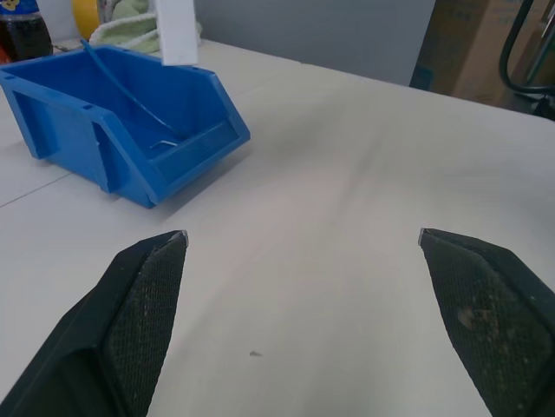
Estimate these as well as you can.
Query: How far is point (257, 275) from where the picture was taken? In millimetres, please.
Result: About 222 millimeters from the camera.
Query: Estimate the true distance between point (246, 175) and point (473, 285). In millimetres, please.
Result: Close to 257 millimeters.
Query: distance camera point (84, 53)
In millimetres, please.
Result: Point (84, 53) sits about 332 millimeters away.
Query: What is the depth value of point (246, 175)? In millimetres, please.
Result: I'd say 317 millimeters.
Query: Say the depth of point (473, 285). In millimetres, please.
Result: Its depth is about 76 millimeters.
Query: distance from camera to point (159, 112)? In millimetres, please.
Result: About 341 millimeters from the camera.
